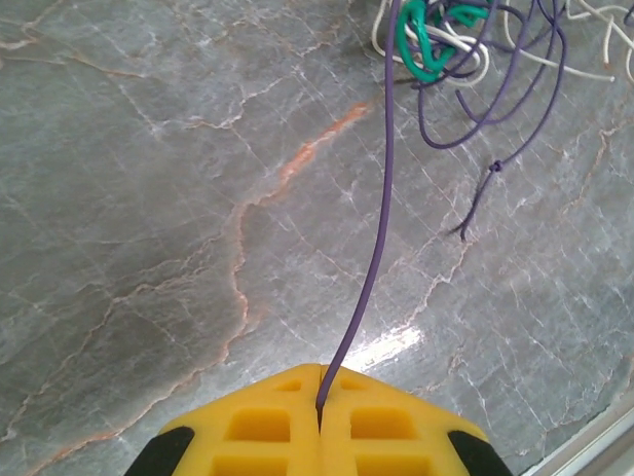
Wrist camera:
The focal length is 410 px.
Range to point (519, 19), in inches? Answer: 8.4 in
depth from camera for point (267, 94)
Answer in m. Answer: 0.161 m
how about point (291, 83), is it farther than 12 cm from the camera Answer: yep
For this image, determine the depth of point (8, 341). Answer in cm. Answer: 12.6 cm
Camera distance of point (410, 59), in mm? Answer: 175 mm
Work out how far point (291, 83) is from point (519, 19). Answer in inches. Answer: 5.5 in
